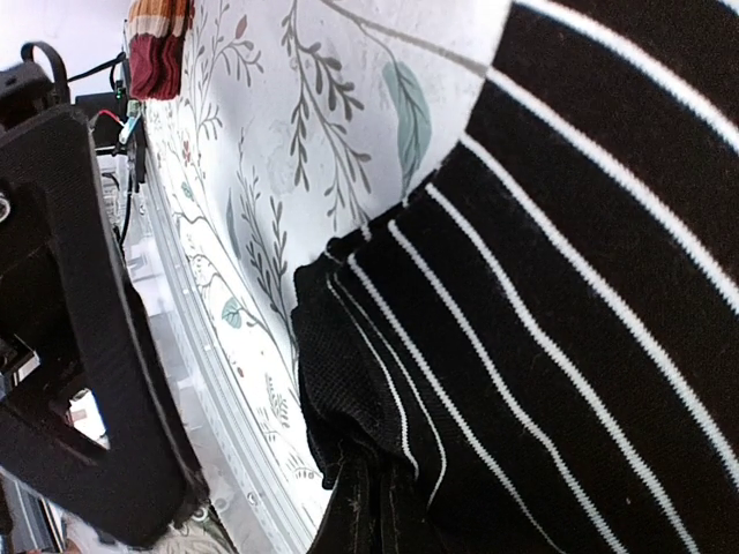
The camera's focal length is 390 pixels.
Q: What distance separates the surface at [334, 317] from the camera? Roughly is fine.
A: Approximately 0.09 m.
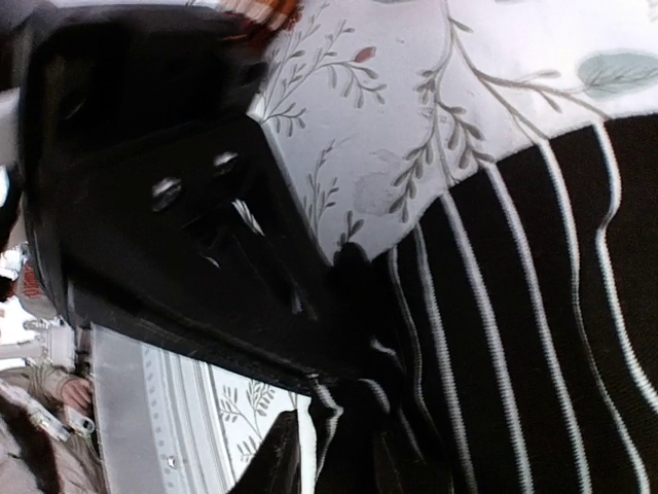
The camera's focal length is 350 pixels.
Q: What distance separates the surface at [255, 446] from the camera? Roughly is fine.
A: Approximately 0.14 m.
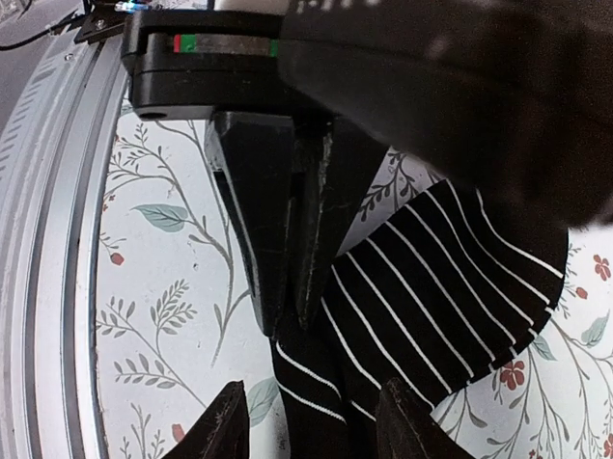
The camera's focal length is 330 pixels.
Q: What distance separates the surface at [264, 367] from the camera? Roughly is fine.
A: Approximately 0.12 m.
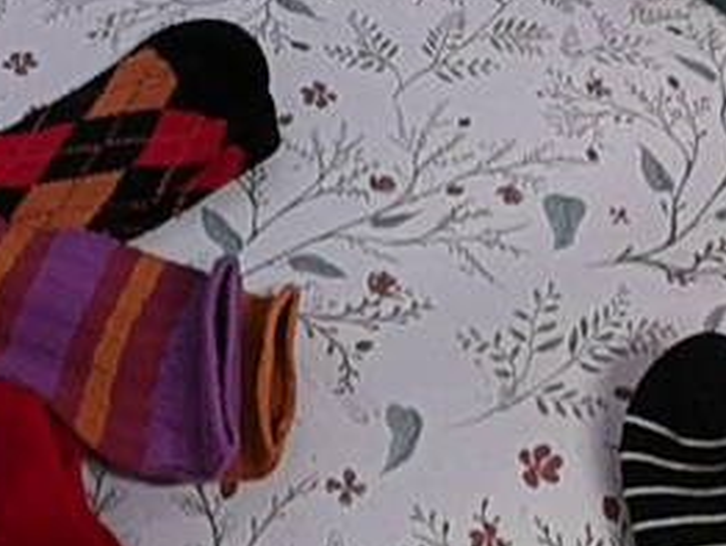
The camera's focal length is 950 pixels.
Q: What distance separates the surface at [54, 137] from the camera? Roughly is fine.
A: Approximately 0.38 m.
